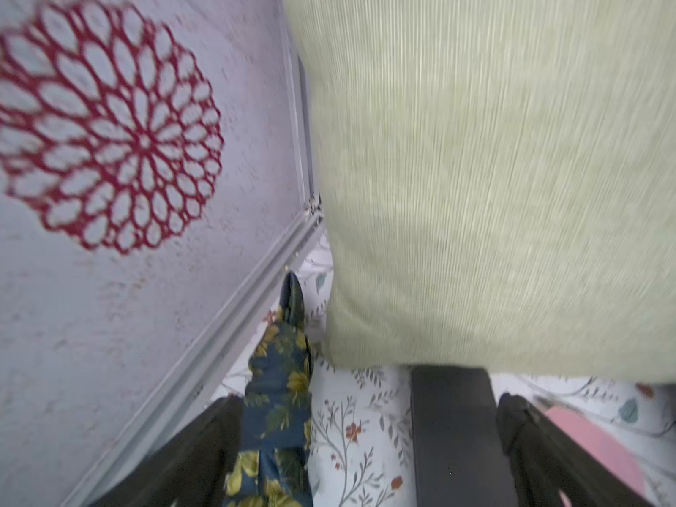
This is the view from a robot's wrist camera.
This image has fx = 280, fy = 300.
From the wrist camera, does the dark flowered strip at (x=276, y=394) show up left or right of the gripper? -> Left
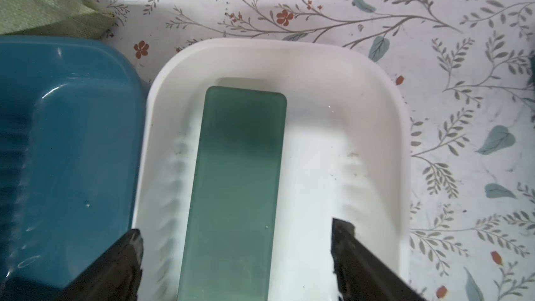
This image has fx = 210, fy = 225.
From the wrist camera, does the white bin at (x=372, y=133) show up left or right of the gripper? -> Right
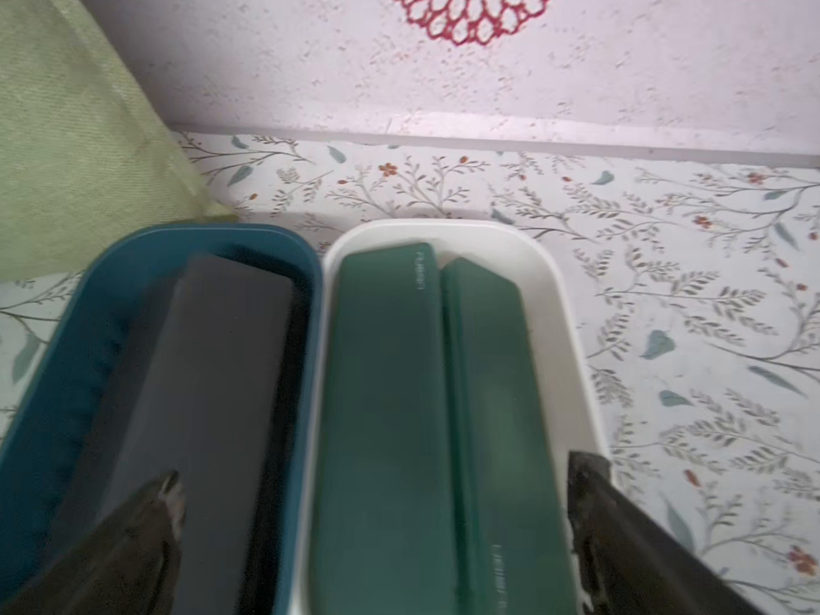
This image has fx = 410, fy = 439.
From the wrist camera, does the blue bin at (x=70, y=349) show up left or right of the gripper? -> Left
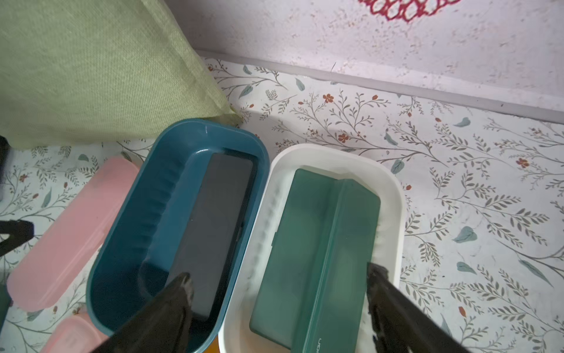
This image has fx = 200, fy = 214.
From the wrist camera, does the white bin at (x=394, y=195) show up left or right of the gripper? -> Right
